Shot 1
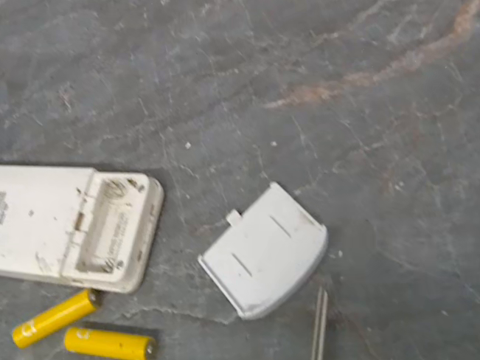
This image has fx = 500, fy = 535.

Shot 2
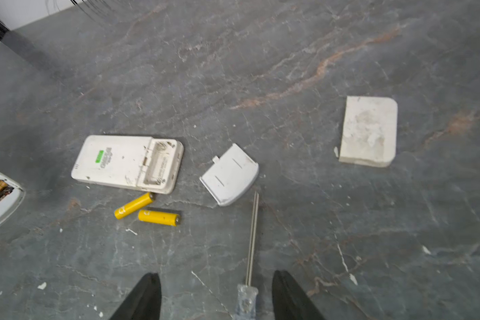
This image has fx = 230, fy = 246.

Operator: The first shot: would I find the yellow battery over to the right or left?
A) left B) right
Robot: A)
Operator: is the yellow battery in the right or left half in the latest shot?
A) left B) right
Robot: A)
